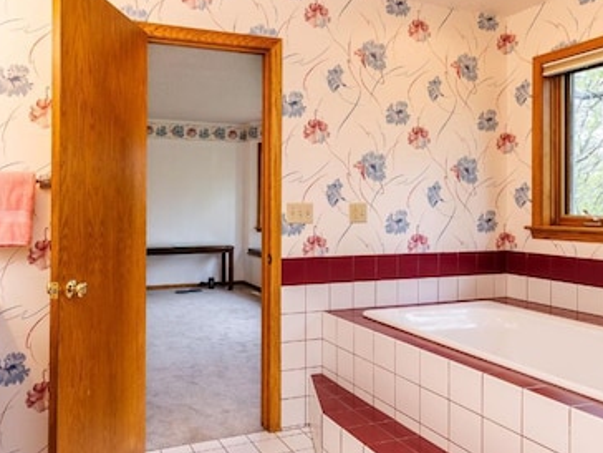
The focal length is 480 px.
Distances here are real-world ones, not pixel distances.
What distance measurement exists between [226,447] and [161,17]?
1961 mm

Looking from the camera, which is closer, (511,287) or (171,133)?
(511,287)

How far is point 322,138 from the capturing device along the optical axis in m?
2.43

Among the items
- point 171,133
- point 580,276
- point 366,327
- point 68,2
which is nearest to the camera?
point 68,2

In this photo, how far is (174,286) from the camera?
5956 millimetres

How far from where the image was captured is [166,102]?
4.78m

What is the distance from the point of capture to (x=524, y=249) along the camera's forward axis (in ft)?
9.60

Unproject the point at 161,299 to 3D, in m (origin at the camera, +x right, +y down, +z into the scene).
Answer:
(-1.60, 0.83, 5.25)

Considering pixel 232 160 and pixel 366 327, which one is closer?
pixel 366 327

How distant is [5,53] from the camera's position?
171cm

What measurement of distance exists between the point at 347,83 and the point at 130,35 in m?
1.12

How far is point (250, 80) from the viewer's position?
414 centimetres

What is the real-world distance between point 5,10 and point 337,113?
61.2 inches

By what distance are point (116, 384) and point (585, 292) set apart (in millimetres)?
2273

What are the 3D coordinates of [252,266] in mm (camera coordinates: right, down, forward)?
(-651, 506, 6083)

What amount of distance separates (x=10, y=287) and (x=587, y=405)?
1973 millimetres

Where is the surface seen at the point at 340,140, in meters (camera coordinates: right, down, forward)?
(0.18, -0.44, 2.48)

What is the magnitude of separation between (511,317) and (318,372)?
98 cm

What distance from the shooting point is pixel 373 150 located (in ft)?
8.45

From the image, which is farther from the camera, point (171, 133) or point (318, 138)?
point (171, 133)

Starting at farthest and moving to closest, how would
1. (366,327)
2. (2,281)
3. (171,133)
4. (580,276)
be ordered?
(171,133) > (580,276) > (366,327) > (2,281)

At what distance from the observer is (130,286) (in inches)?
74.0

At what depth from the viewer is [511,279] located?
2989mm
